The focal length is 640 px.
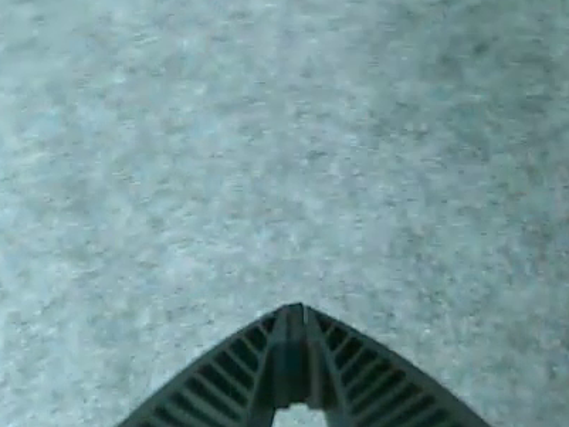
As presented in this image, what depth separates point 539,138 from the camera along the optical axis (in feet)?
0.813

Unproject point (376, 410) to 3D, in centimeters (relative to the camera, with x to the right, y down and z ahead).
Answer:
(1.4, 3.0, 9.8)

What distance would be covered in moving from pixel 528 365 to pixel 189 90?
0.177m

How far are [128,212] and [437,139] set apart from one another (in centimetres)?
13.1

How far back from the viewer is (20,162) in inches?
11.03

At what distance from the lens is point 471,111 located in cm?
25.2

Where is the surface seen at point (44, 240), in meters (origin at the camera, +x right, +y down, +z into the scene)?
(-0.099, 0.011, 0.277)

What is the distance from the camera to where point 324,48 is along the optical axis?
0.262m

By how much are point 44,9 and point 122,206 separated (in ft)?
0.292

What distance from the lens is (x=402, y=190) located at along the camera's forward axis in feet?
0.840

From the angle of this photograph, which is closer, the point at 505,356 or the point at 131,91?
the point at 505,356

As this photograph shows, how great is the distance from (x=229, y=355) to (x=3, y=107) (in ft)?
0.691

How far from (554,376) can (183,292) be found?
0.503ft

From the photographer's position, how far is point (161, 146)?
10.69 inches

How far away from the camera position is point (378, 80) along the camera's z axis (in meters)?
0.258

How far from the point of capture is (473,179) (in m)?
0.252

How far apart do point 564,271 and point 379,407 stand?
0.576 ft

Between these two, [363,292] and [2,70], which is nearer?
[363,292]

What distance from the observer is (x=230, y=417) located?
0.101 metres

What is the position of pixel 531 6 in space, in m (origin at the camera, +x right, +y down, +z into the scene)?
(0.098, -0.083, 0.249)
